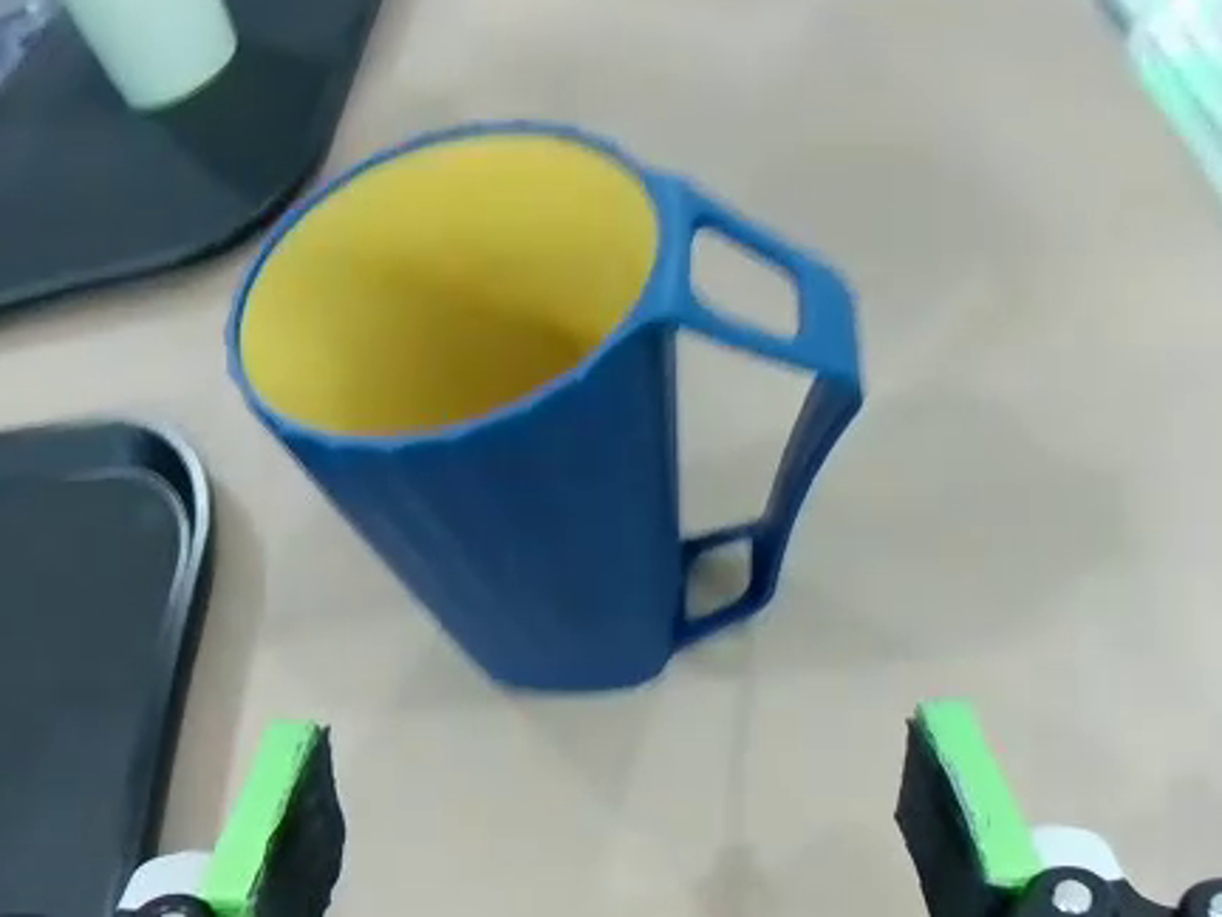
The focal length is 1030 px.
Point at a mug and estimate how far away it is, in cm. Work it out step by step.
Position in the image: (448, 335)
Edges: (379, 157), (769, 597)
Size in the image = sqrt((769 - 379)**2 + (597 - 157)**2) = 588 px
True size ~ 12.7 cm
Distance from the camera = focal length * true size / size in the image = 1030 * 12.7 / 588 = 22.2 cm
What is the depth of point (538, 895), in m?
0.215
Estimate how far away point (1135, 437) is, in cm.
25.8
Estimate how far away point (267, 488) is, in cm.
30.0
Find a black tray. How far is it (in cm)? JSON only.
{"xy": [72, 193], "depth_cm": 43.1}
